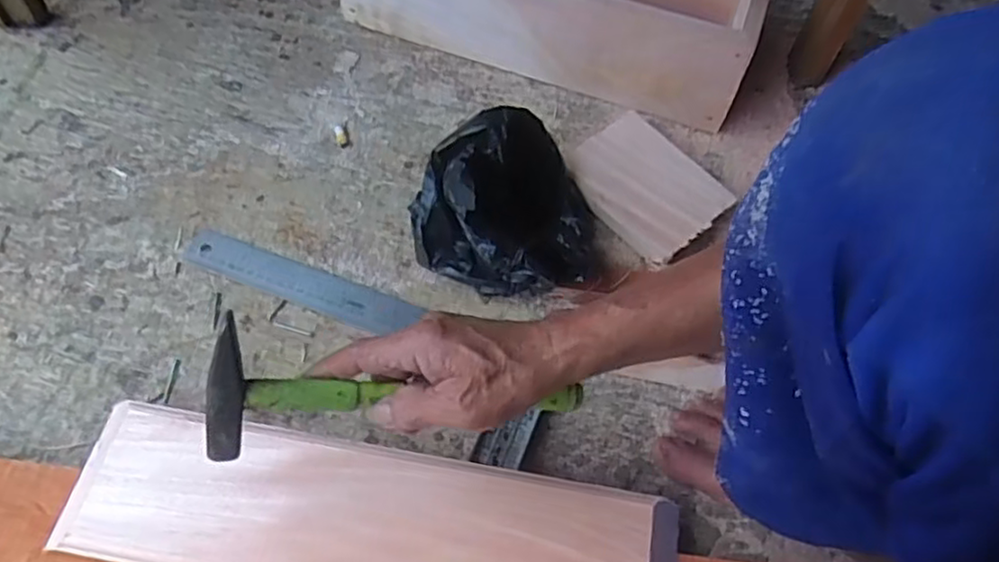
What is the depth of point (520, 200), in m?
0.54
